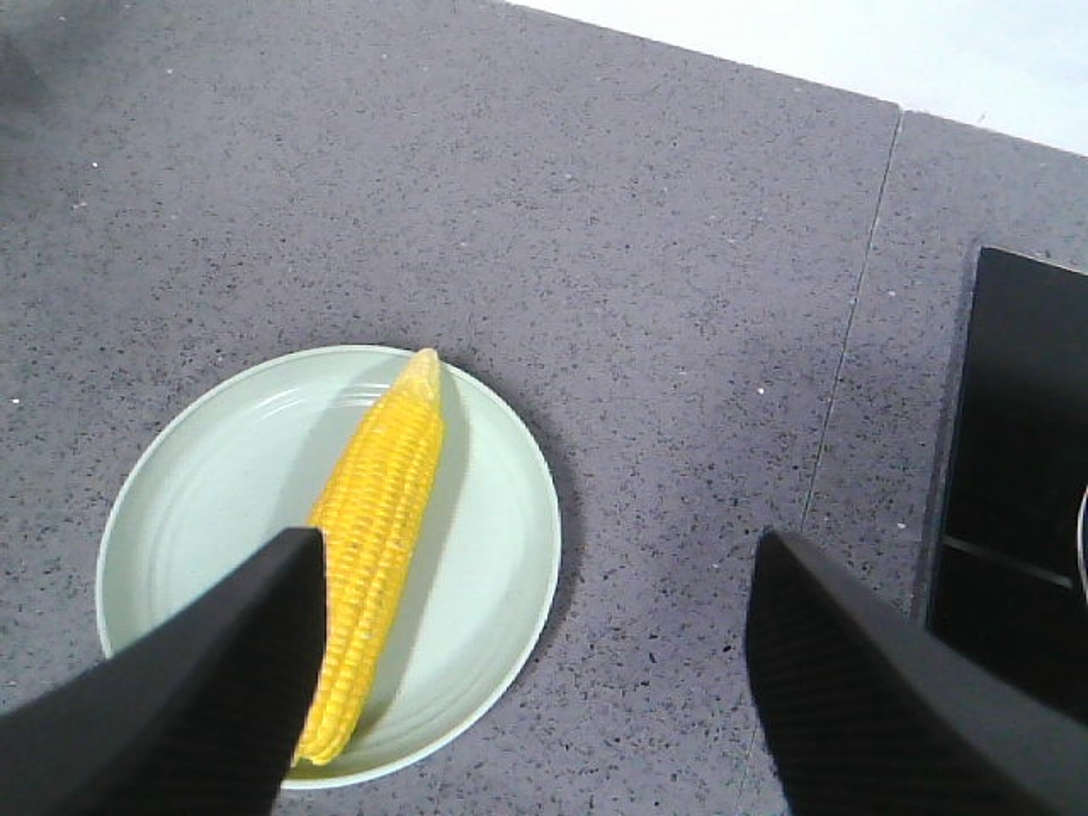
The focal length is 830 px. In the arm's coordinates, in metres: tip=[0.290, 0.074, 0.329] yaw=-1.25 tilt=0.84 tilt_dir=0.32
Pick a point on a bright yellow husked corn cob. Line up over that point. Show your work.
Bright yellow husked corn cob: pixel (368, 510)
Spot straight below the gripper: (534, 737)
Offset right in the picture: about -0.070 m
Offset up in the picture: about 0.081 m
Picture right, in the arm's axes = (cos(yaw), sin(yaw)) = (cos(-1.25), sin(-1.25)) = (0.315, -0.949)
Picture up, in the arm's axes = (-sin(yaw), cos(yaw)) = (0.949, 0.315)
Move = offset right * picture right + offset up * picture up = -0.070 * (0.315, -0.949) + 0.081 * (0.949, 0.315) = (0.055, 0.092) m
Goal = tip + move = (0.290, 0.074) + (0.055, 0.092) = (0.345, 0.166) m
Length of the move = sqrt(0.055^2 + 0.092^2) = 0.107 m
Lined up before the move (within 0.02 m)? 0.107 >= 0.02, so no
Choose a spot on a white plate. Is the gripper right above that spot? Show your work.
White plate: pixel (235, 471)
Spot straight below the gripper: (534, 737)
Offset right in the picture: about -0.141 m
Offset up in the picture: about 0.113 m
Picture right, in the arm's axes = (cos(yaw), sin(yaw)) = (cos(-1.25), sin(-1.25)) = (0.315, -0.949)
Picture up, in the arm's axes = (-sin(yaw), cos(yaw)) = (0.949, 0.315)
Move = offset right * picture right + offset up * picture up = -0.141 * (0.315, -0.949) + 0.113 * (0.949, 0.315) = (0.063, 0.169) m
Goal = tip + move = (0.290, 0.074) + (0.063, 0.169) = (0.353, 0.243) m
Length of the move = sqrt(0.063^2 + 0.169^2) = 0.180 m
Lined up (within 0.02 m)? 0.180 >= 0.02, so no
